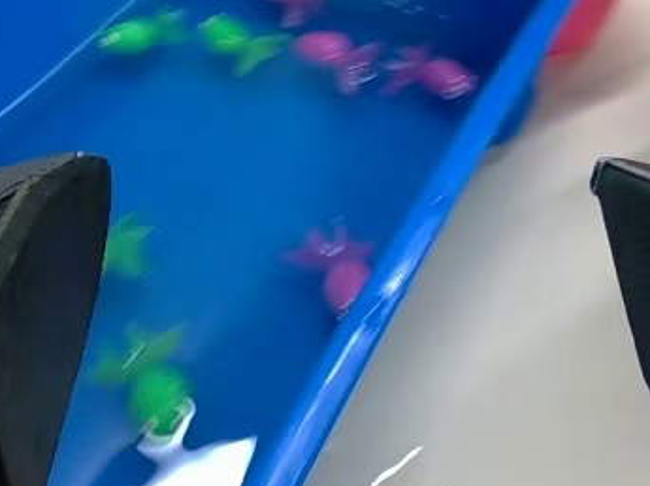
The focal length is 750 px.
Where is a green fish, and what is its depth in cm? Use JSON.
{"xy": [228, 36], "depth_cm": 34.5}
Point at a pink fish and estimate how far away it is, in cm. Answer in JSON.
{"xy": [328, 49], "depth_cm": 34.4}
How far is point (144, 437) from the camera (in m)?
0.23
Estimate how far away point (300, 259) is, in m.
0.27
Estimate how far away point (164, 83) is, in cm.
32.5
